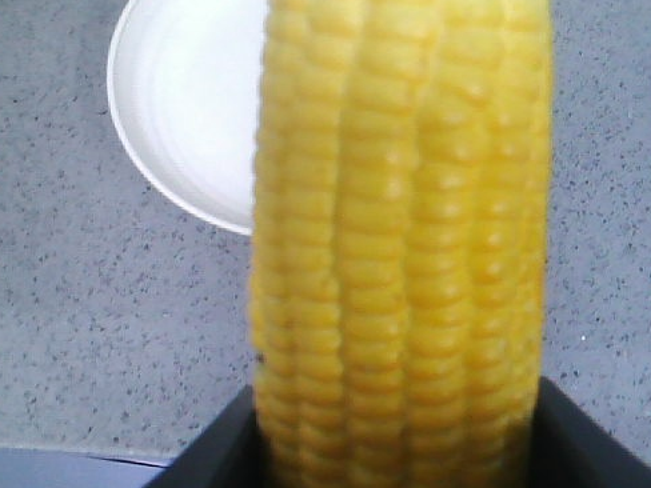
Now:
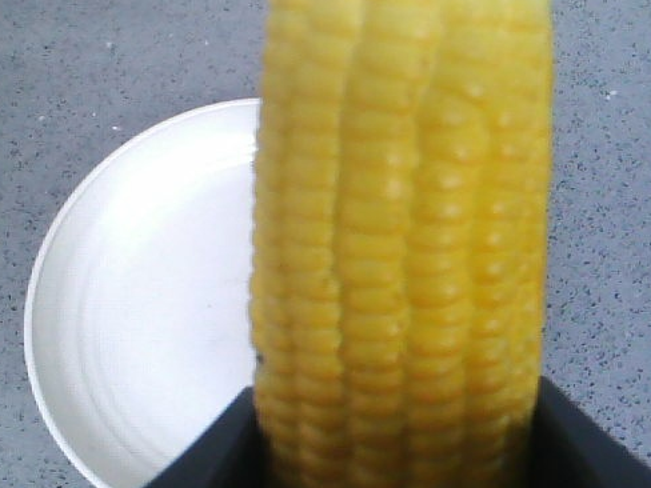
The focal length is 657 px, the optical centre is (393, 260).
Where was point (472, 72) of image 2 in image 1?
moved
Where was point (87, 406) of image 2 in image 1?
[159, 153]
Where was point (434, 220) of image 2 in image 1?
moved
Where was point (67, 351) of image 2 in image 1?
[141, 110]
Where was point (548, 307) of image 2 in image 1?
[561, 94]
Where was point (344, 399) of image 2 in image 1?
moved
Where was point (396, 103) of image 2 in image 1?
moved
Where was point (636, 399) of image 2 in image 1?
[637, 165]
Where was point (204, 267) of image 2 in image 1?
[257, 54]
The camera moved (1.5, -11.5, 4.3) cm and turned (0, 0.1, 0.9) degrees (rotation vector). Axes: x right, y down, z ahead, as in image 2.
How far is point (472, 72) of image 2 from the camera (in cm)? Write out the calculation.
Match in image 1: it moved, so can't triangulate
Depth by eye ≈ 8.7 cm
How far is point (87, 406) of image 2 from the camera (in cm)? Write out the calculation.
Match in image 1: (159, 153)
Lens distortion: small
Without the rotation = (159, 153) rotated by (0, -0.1, -0.9) degrees = (156, 157)
Shift in y = 157 - 406 = -249 px
Pixels from centre = 157 - 260 = -103 px
Depth = (focal length × move down - pixels from centre × move ahead) / shift = (657 × (-11.5) - (-103) × 4.3) / (-249) = (-7555.5 - (-442.9)) / (-249) = -7112.6 / (-249) = 28.6 cm
